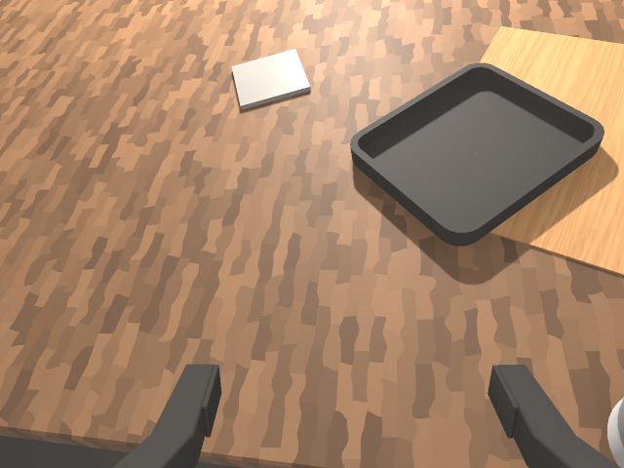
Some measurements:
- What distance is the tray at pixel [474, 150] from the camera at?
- approx. 16.8 inches
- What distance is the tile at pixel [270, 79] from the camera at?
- approx. 21.2 inches
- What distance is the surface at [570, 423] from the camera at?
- approx. 11.4 inches
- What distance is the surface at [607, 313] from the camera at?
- approx. 12.9 inches
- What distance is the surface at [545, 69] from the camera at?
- approx. 18.9 inches
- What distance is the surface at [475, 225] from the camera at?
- approx. 14.3 inches
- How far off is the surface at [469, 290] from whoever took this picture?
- approx. 13.9 inches
